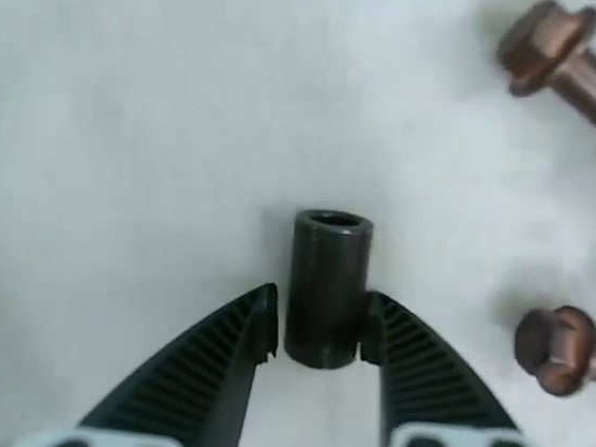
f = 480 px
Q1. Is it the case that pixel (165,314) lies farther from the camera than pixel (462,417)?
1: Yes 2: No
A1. 1

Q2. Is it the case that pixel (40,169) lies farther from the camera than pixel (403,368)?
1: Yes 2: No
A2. 1

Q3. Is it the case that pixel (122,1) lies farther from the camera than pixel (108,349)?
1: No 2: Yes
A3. 1

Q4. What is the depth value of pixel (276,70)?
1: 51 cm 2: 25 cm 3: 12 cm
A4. 3

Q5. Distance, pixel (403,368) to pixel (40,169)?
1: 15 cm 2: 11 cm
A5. 2

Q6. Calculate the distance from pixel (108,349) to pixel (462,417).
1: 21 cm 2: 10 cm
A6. 2

